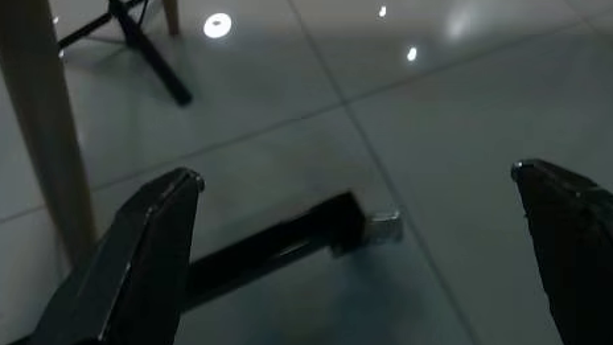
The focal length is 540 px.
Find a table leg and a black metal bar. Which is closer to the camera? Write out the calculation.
Table leg: pixel (35, 113), depth ≈ 45.6 cm
Black metal bar: pixel (260, 237), depth ≈ 77.4 cm
Depths: 45.6 < 77.4
Closer: table leg
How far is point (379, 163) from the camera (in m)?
0.94
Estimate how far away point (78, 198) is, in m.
0.56
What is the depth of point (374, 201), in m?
0.91
